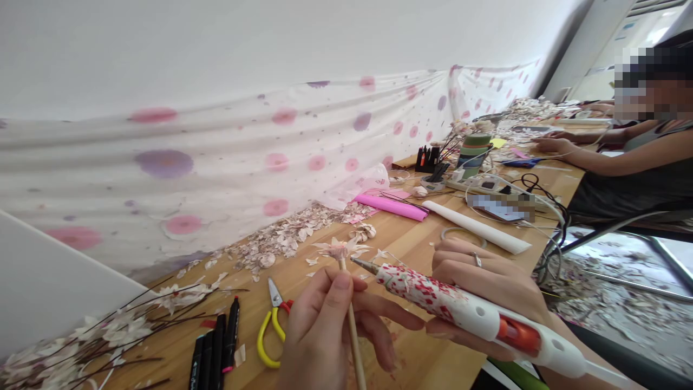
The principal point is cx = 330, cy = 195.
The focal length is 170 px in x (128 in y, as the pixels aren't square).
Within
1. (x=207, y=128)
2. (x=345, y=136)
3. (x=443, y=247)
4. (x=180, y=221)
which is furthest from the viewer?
(x=345, y=136)

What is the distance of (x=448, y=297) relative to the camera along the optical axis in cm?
10.6

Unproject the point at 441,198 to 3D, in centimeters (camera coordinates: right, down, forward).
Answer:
(39.9, 1.3, 61.6)

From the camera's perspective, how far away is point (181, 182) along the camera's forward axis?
0.410 meters

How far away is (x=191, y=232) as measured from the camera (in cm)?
47.9

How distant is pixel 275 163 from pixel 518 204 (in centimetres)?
72.7

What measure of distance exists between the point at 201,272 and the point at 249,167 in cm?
42.0

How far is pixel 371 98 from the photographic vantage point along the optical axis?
2.027ft

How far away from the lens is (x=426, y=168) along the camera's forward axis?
0.798 metres

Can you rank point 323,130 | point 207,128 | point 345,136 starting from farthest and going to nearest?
point 345,136
point 323,130
point 207,128

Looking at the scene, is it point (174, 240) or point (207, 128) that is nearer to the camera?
point (207, 128)

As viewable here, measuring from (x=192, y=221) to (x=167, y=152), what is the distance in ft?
0.787

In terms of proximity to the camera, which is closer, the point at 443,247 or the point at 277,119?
the point at 443,247

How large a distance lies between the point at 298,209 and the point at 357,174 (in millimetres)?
323

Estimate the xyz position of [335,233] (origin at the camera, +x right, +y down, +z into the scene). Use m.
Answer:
(0.013, 0.154, 0.523)

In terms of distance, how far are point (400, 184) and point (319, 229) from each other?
445 mm

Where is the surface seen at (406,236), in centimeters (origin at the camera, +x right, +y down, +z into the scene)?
(20.8, 14.9, 47.3)

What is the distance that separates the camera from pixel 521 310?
10.8cm

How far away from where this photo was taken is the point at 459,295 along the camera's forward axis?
108 millimetres

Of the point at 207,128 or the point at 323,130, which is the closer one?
the point at 207,128

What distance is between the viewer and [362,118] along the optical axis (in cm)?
63.6

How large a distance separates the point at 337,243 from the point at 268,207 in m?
0.485

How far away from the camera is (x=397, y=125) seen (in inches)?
30.70
